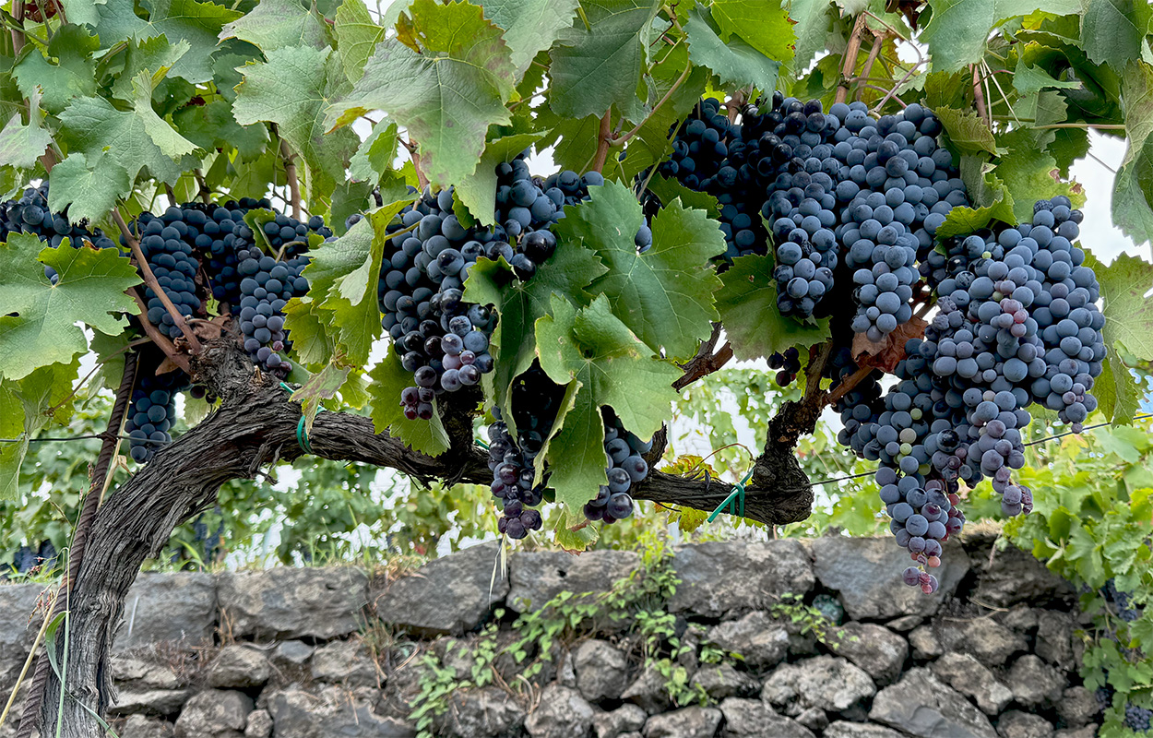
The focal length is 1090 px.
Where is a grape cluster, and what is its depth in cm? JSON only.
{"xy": [434, 300], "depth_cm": 78.2}
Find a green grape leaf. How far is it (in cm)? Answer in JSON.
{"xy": [599, 386], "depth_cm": 77.6}
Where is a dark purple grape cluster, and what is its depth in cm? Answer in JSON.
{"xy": [619, 471], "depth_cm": 80.8}
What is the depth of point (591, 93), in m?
0.858
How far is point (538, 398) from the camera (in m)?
0.830
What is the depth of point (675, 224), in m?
0.827
